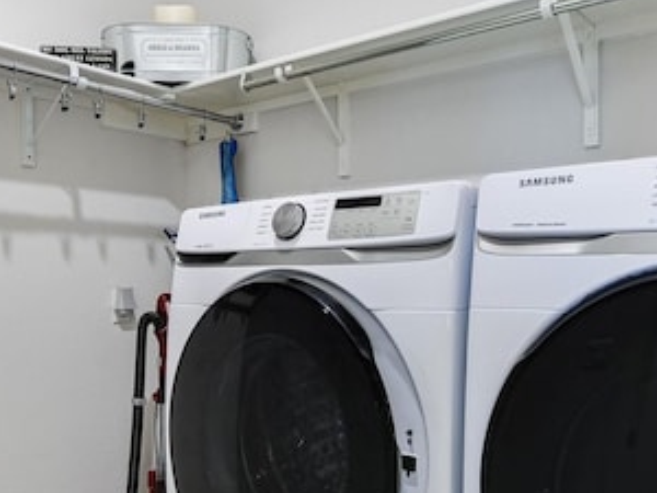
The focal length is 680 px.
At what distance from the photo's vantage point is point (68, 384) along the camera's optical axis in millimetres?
2324

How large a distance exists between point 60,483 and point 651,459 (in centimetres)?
203

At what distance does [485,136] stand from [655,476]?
49.7 inches

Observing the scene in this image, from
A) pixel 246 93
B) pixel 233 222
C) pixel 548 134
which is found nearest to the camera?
pixel 233 222

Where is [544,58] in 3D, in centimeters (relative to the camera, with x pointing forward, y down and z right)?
(182, -49, 57)

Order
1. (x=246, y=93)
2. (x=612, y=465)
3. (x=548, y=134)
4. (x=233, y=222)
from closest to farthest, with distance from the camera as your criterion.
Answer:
(x=612, y=465), (x=233, y=222), (x=548, y=134), (x=246, y=93)

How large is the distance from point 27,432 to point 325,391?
4.78ft

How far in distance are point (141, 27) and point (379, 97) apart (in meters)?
0.82

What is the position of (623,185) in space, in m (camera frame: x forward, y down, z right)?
(0.91, -0.08, 0.40)

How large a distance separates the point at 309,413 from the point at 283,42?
1.62 m

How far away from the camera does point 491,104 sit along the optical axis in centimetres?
192

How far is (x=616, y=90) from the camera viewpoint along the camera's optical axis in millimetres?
1705

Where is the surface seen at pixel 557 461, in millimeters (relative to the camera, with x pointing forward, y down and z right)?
(894, 296, 315)

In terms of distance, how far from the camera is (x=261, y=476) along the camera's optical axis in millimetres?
1260

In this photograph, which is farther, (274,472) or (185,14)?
(185,14)

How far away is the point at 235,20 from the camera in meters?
2.66

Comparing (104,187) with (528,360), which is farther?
(104,187)

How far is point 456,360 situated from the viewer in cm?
102

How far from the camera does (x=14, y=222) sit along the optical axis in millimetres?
2225

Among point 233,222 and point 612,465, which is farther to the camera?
point 233,222

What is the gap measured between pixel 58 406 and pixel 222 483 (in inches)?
47.9

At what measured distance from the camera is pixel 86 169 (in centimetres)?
243

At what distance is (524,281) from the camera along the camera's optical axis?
0.96m
